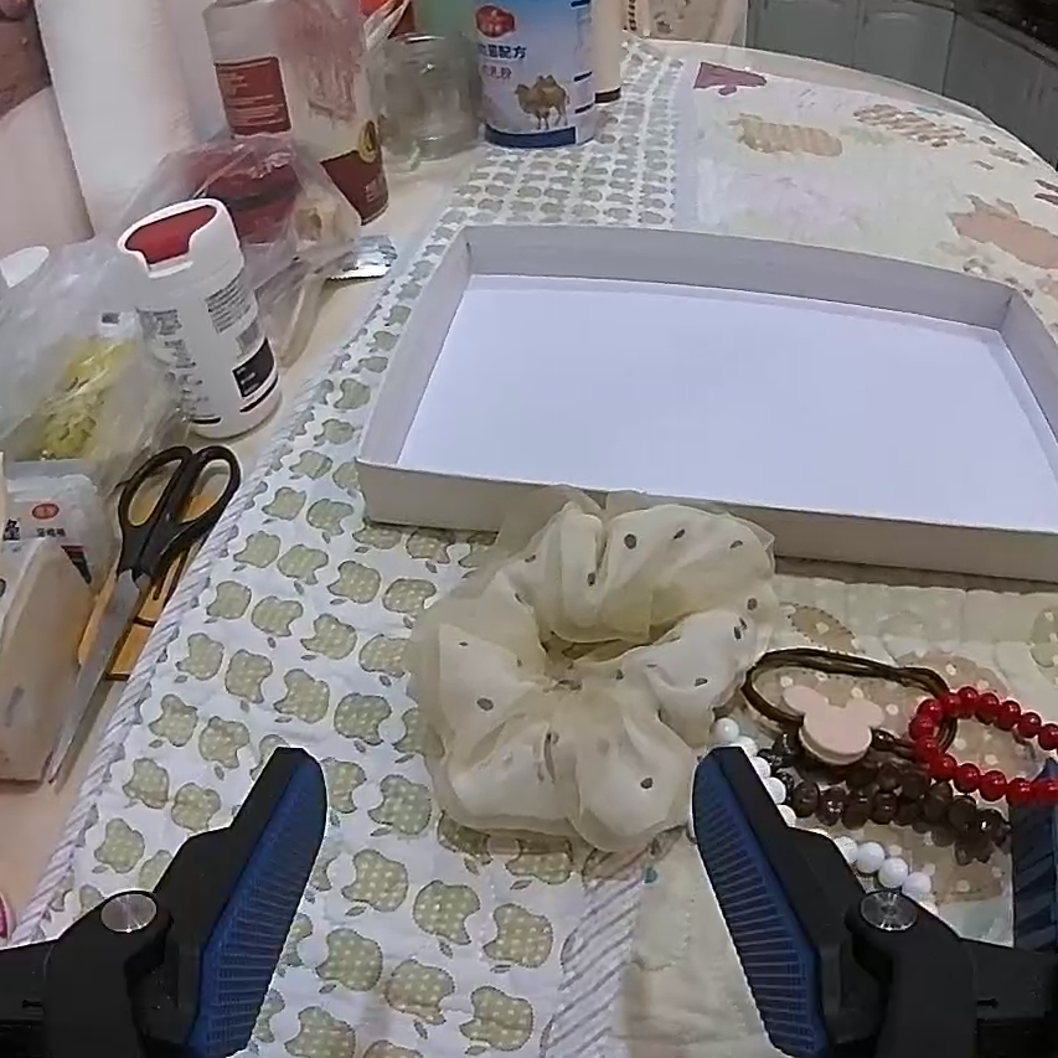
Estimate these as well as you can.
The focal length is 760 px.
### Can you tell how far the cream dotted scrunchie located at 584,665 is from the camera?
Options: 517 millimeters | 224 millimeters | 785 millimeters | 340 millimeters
224 millimeters

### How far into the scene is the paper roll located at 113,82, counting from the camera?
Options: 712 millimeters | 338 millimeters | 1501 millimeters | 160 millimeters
338 millimeters

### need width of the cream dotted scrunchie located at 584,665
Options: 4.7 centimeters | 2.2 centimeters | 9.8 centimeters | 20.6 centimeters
9.8 centimeters

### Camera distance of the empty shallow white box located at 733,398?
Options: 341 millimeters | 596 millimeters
341 millimeters

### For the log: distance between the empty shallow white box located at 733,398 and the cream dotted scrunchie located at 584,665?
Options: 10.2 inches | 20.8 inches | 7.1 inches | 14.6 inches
7.1 inches

